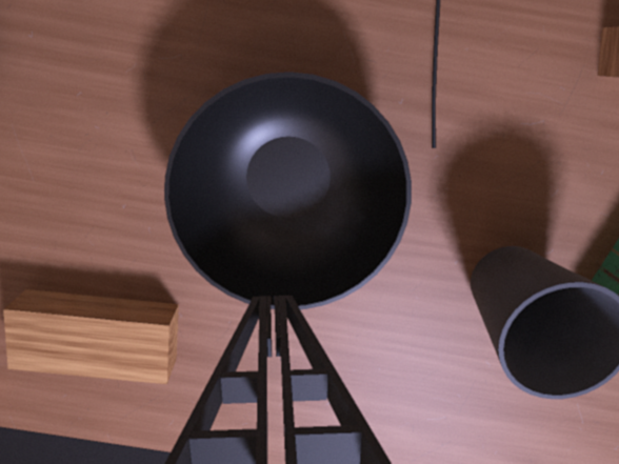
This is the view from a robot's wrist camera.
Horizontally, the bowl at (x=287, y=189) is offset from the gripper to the right.
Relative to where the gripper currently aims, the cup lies 217 mm right and 165 mm down.
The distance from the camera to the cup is 382 mm.
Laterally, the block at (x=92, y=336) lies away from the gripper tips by 141 mm left.
